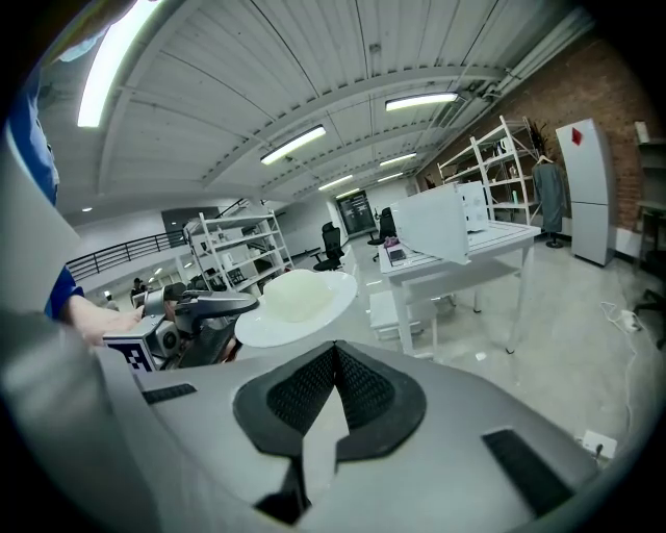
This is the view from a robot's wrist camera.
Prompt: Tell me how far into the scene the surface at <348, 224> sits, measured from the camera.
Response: 17.4 feet.

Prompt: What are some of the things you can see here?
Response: Plate, grippers, desk, shelves, office chairs, refrigerator, ceiling lights

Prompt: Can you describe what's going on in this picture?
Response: A fisheye view from a gripper shows a white plate held up near another gripper device in a bright, loft-like workspace with desks, shelves and office chairs.

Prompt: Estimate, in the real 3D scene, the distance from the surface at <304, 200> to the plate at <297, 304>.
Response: 18.0 feet.

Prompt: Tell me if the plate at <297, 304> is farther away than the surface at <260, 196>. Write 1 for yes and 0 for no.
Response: 0

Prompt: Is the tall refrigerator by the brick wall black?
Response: No, it's white or light grey.

